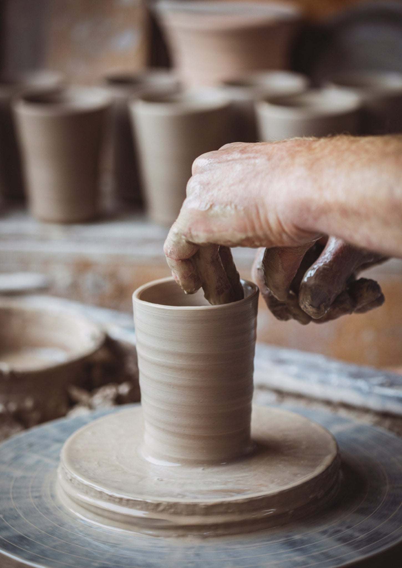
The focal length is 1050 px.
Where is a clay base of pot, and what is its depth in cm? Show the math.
Position in the image: (198, 491)
Edges: (57, 481), (336, 475)
Size in the image = sqrt((336 - 57)**2 + (481 - 475)**2) = 279 px
Actual size ~ 19.5 cm
Depth = focal length * actual size / size in the image = 1050 * 19.5 / 279 = 73.4 cm
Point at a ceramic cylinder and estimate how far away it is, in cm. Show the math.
Position in the image: (195, 373)
Edges: (172, 279), (200, 463)
Size in the image = sqrt((200 - 172)**2 + (463 - 279)**2) = 186 px
Actual size ~ 13.2 cm
Depth = focal length * actual size / size in the image = 1050 * 13.2 / 186 = 74.5 cm
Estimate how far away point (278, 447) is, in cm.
77.4
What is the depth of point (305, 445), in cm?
77.2
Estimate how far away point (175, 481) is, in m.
0.735
